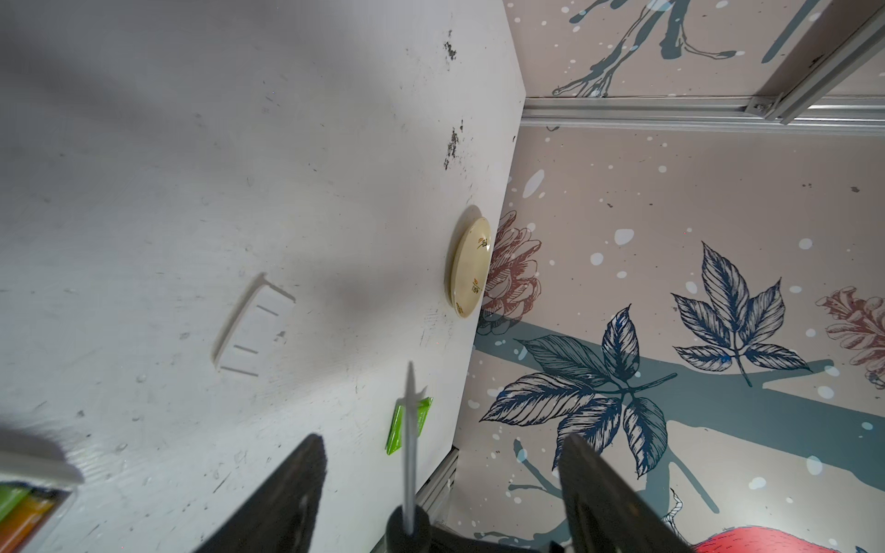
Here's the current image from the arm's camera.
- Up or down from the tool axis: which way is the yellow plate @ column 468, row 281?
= down
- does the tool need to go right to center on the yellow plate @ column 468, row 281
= yes
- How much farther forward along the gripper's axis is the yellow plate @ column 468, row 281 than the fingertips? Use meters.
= 0.393
